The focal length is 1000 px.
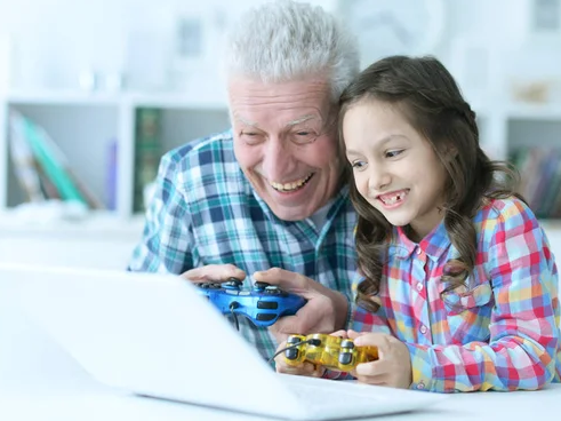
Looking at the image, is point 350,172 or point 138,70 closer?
point 350,172

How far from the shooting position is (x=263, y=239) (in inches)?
74.0

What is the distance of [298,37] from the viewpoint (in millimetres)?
1672

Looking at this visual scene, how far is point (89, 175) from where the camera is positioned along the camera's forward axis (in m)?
3.93

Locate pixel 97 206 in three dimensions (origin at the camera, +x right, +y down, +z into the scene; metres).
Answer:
(-0.69, -0.02, 3.78)

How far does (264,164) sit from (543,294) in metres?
0.55

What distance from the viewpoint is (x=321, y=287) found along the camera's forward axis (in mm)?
1568

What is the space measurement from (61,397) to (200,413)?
184mm

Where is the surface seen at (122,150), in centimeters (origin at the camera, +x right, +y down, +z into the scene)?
(-58, -22, 370)

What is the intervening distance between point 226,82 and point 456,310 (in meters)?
0.57

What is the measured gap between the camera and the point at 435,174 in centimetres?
151

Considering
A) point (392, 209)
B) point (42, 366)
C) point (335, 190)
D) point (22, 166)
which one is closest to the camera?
point (392, 209)

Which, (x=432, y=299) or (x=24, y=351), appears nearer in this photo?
(x=432, y=299)

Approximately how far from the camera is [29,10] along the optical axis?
152 inches

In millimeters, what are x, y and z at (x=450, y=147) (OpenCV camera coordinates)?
(260, -97, 1533)

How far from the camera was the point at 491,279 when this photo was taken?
1422mm

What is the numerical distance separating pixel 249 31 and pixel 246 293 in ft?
1.69

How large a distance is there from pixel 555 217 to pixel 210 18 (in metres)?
1.55

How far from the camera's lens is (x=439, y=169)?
1.52m

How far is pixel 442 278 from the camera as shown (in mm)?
1469

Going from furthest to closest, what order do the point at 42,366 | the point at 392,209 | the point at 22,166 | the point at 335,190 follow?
1. the point at 22,166
2. the point at 42,366
3. the point at 335,190
4. the point at 392,209

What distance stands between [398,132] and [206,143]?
1.74ft

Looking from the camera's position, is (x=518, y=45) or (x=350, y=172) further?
(x=518, y=45)
